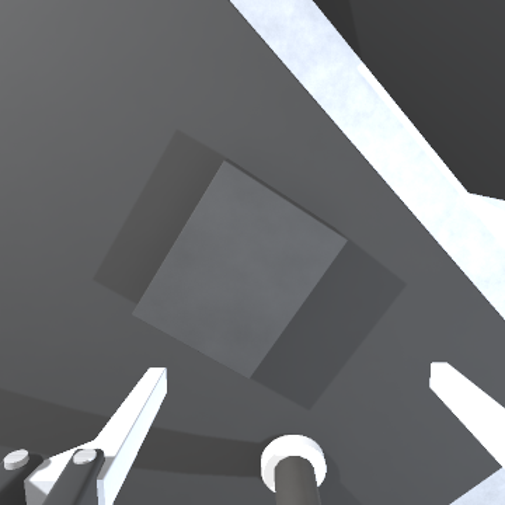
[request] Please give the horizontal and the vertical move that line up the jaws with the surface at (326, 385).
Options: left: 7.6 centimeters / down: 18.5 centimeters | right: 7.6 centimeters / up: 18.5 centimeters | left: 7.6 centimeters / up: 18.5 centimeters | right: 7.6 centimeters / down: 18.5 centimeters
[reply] right: 7.6 centimeters / down: 18.5 centimeters
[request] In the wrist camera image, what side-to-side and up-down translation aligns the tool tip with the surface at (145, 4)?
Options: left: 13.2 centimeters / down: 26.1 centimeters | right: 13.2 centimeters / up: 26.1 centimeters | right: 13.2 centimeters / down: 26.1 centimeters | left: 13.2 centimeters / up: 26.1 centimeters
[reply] left: 13.2 centimeters / up: 26.1 centimeters
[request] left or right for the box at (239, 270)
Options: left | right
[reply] left
